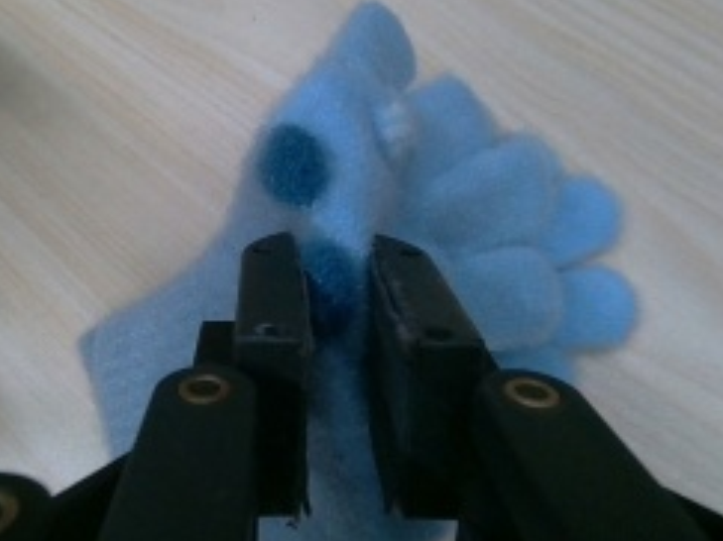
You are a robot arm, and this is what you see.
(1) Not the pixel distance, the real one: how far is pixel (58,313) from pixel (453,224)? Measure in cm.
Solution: 10.8 cm
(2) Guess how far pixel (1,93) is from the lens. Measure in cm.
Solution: 18.6 cm
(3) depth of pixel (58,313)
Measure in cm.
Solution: 16.8 cm
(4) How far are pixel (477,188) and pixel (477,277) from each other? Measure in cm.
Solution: 2.6 cm
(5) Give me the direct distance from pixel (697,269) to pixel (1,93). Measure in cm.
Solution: 20.2 cm
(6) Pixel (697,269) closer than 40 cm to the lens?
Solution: yes
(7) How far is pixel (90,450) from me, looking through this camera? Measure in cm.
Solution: 15.9 cm
